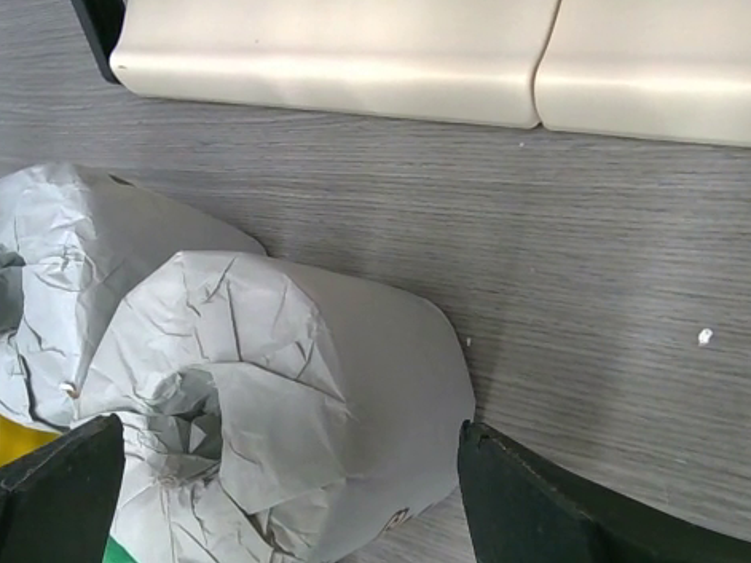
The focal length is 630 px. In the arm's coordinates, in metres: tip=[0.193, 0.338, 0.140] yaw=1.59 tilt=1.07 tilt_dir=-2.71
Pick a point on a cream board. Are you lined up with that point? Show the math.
Cream board: at (420, 50)
Spot straight below the gripper: (305, 438)
Gap right in the image ≈ -0.006 m (as if seen from straight overhead; perspective puts the point's pixel right of the landing spot)
Gap up in the image ≈ 0.141 m
Image right, in the arm's axes = (cos(yaw), sin(yaw)) = (cos(1.59), sin(1.59)) = (-0.019, 1.000)
Image up, in the arm's axes = (-sin(yaw), cos(yaw)) = (-1.000, -0.019)
Move = gap right · image right + gap up · image up = -0.006 · (-0.019, 1.000) + 0.141 · (-1.000, -0.019) = (-0.141, -0.009) m
New position = tip + move = (0.193, 0.338) + (-0.141, -0.009) = (0.052, 0.329) m
Distance to move = √((-0.141)² + (-0.009)²) = 0.141 m
Lined up (within 0.02 m)? 0.141 ≥ 0.02, so no
